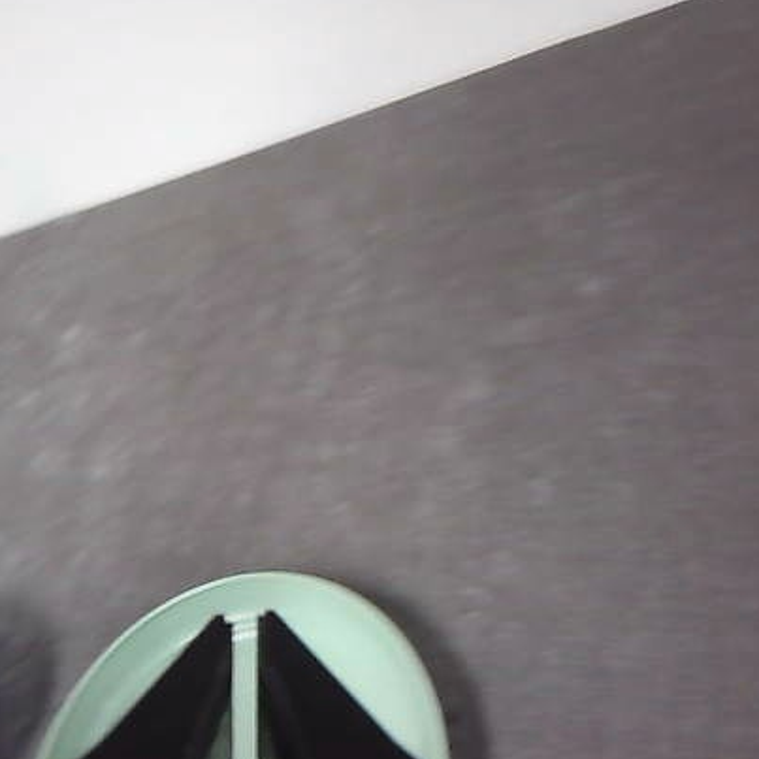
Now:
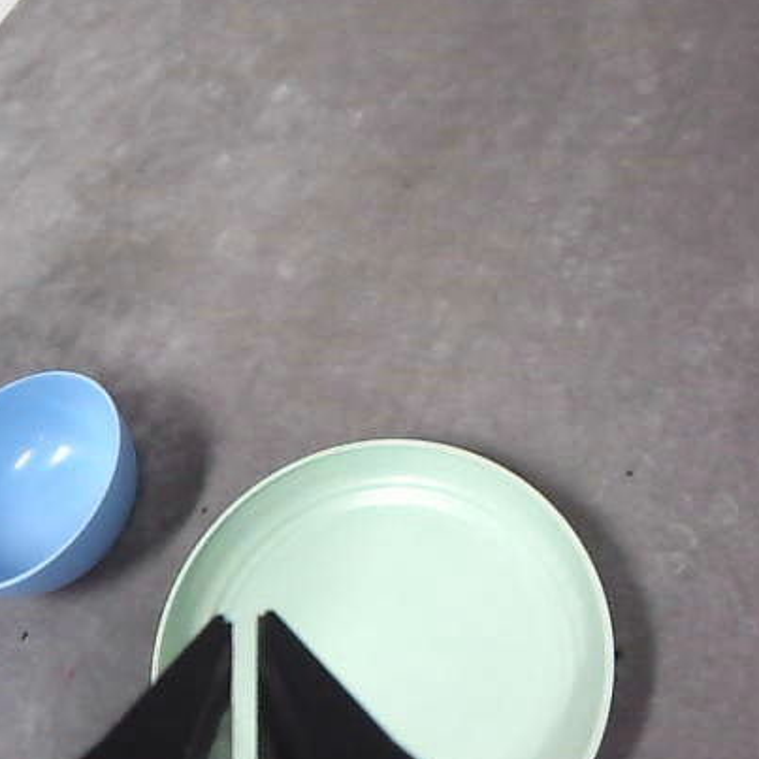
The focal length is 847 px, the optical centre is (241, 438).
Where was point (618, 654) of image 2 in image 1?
[450, 717]
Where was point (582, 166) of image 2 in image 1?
[323, 331]
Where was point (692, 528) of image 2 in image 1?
[478, 586]
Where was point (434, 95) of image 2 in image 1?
[197, 307]
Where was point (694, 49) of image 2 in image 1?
[384, 230]
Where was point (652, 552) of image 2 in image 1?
[453, 617]
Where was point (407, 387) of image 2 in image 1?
[222, 539]
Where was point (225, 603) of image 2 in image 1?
out of view
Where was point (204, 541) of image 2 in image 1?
[55, 730]
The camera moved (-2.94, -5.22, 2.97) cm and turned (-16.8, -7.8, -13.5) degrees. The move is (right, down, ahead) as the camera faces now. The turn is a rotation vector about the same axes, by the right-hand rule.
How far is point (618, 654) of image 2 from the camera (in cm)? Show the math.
Same point in image 1: (450, 717)
Lens distortion: small
With the camera's turn undone = (450, 717) rotated by (16.8, 7.8, 13.5) degrees = (518, 519)
Disparity in y = 519 - 654 = -135 px
Pixels from centre = 519 - 438 = 81 px
Depth = (focal length × move down - pixels from centre × move ahead) / disparity = (847 × (-5.22) - 81 × 2.97) / (-135) = (-4421.34 - 240.57) / (-135) = -4661.91 / (-135) = 34.5 cm
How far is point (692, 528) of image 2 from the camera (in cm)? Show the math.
Same point in image 1: (478, 586)
Lens distortion: small
With the camera's turn undone = (478, 586) rotated by (16.8, 7.8, 13.5) degrees = (589, 405)
Disparity in y = 405 - 528 = -123 px
Pixels from centre = 405 - 438 = -33 px
Depth = (focal length × move down - pixels from centre × move ahead) / disparity = (847 × (-5.22) - (-33) × 2.97) / (-123) = (-4421.34 - (-98.01)) / (-123) = -4323.33 / (-123) = 35.1 cm
